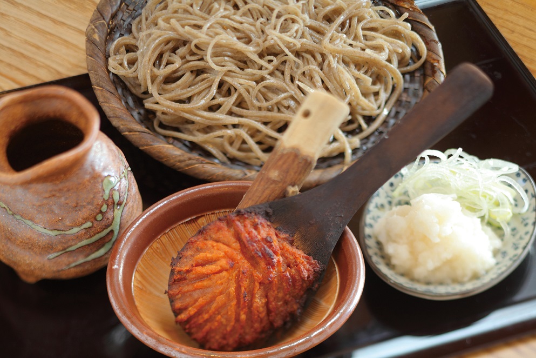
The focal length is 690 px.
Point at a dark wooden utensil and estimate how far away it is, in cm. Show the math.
Pixel: (378, 165)
Endpoints: (289, 232), (486, 76)
Apparent size = sqrt((486 - 289)^2 + (232 - 76)^2) = 251 px
Physical size ≈ 12.8 cm
Distance from the camera = focal length * physical size / apparent size = 690 * 12.8 / 251 = 35.2 cm
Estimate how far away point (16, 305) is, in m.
0.411
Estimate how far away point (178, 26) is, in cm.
51.4
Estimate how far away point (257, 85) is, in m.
0.506
